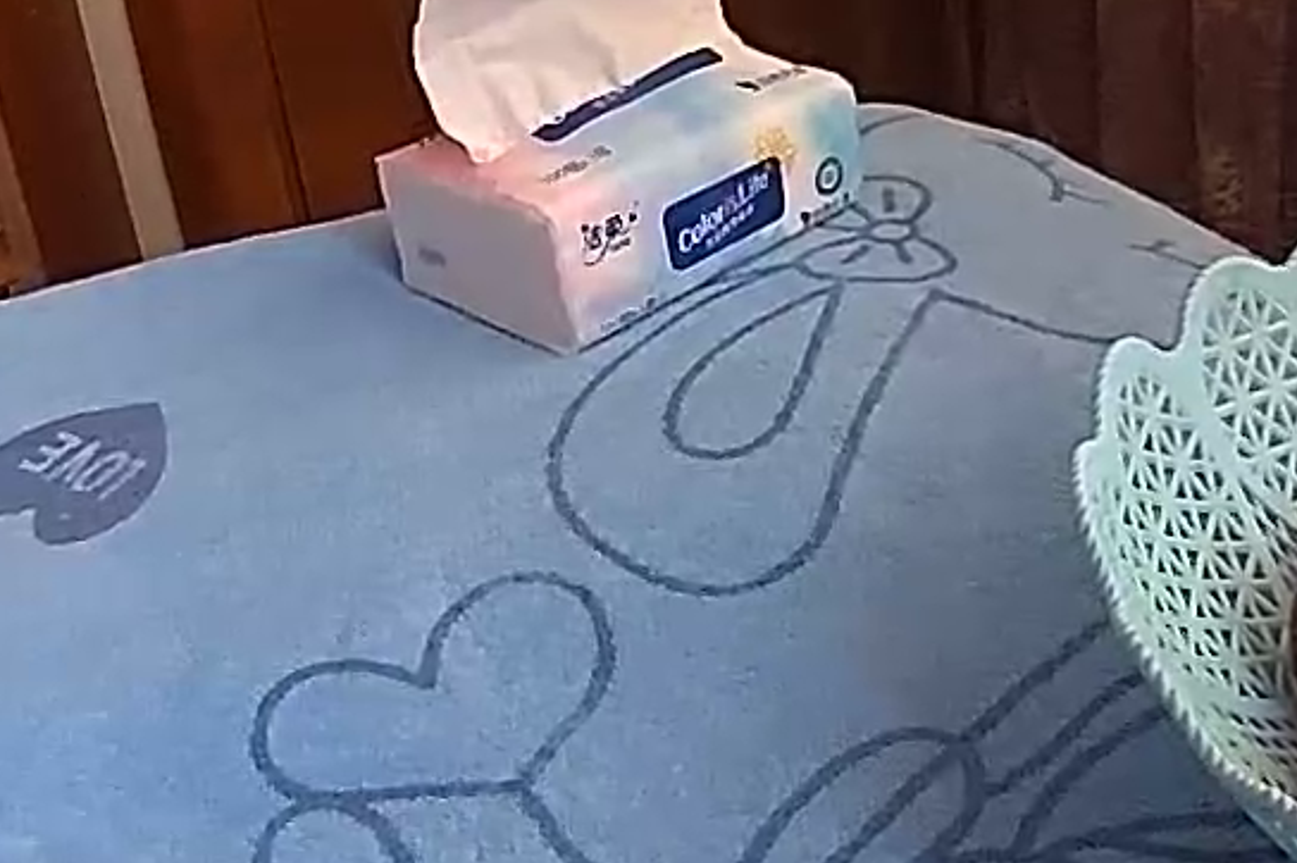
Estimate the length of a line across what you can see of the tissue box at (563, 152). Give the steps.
Real span ≈ 14.8 cm
Endpoints: (382, 207), (830, 72)
Apparent span = sqrt((830 - 382)^2 + (207 - 72)^2) = 468 px
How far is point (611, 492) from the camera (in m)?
0.348
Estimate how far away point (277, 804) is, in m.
0.274
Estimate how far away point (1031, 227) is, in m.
0.442
